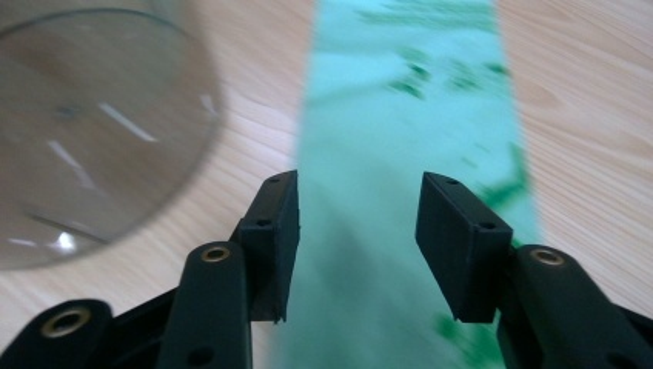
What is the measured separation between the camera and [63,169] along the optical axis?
14.4cm

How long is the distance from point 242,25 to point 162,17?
45 millimetres

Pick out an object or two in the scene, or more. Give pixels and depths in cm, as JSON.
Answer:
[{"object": "green strip", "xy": [401, 139], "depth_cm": 15.5}]

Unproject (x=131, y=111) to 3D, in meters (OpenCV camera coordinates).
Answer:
(-0.092, -0.034, 0.157)

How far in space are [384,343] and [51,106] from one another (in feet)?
0.597

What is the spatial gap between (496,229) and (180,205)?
0.118 meters

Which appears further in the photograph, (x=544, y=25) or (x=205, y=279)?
(x=544, y=25)

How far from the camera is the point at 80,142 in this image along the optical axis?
15.0 cm

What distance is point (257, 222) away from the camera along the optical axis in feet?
0.244

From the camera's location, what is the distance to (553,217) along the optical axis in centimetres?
14.1

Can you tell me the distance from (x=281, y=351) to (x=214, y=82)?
0.415ft

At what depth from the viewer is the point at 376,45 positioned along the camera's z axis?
0.179m

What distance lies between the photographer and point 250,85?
0.545ft

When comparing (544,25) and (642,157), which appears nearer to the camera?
(642,157)

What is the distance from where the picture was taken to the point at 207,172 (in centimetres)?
14.5

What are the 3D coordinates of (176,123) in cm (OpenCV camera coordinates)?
(-6.9, -2.8, 15.5)

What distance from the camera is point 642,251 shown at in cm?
13.6

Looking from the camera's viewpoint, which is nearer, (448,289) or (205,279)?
(205,279)
